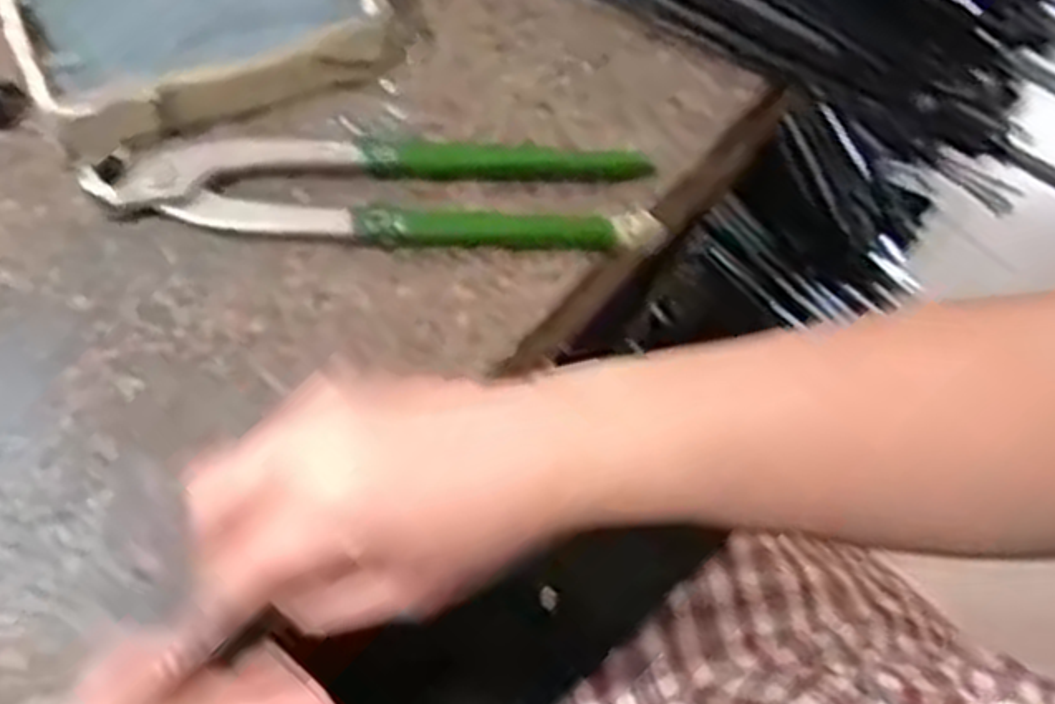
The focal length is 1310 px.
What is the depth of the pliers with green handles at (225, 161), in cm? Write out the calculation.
Edges: (80, 186), (642, 212)
Actual size ≈ 20.1 cm
Size in pixels = √((642 - 80)² + (212 - 186)²) = 563 px
Depth = focal length · actual size / size in pixels = 1310 · 20.1 / 563 = 46.8 cm
